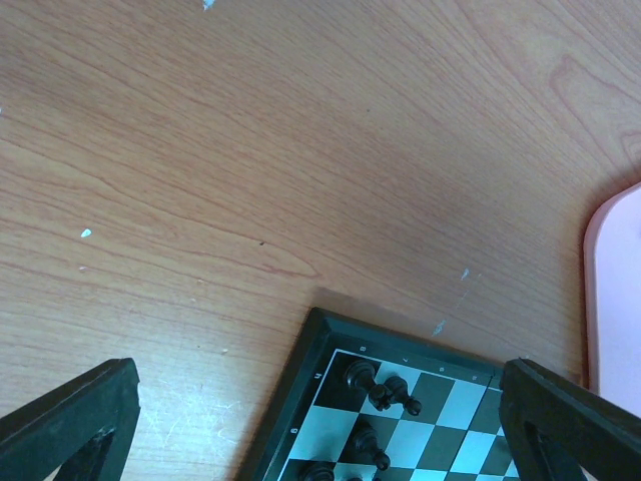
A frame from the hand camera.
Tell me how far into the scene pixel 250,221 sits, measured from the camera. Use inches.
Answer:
7.3
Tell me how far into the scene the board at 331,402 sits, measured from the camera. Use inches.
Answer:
8.2
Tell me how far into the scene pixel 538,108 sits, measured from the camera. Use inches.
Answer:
9.7
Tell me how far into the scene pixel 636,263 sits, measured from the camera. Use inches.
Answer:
13.0
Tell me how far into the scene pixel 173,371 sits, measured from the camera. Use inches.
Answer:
7.3
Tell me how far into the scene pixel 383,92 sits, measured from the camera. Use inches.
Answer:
7.8
